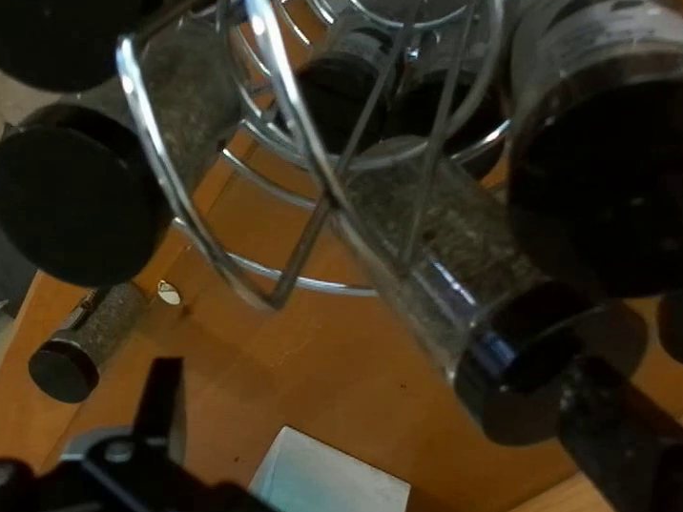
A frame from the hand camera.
quick q: point (29, 52) under 83 mm from the cam? Answer yes or no.
=> no
how far point (29, 52) from the upper-tier spice bottle located at (441, 224)
(in millimeters) Answer in a sentence.
=> It's about 108 mm.
The upper-tier spice bottle located at (441, 224): less than 380 mm from camera? Answer yes or no.
=> yes
Point (618, 423) is less than 70 mm from camera, true? Answer yes or no.
=> no
